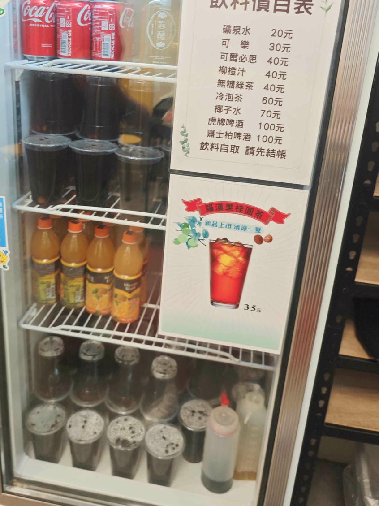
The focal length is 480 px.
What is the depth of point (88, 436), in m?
1.11
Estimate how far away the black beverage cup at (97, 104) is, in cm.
100.2
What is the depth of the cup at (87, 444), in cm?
116.2
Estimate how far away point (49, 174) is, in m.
0.91
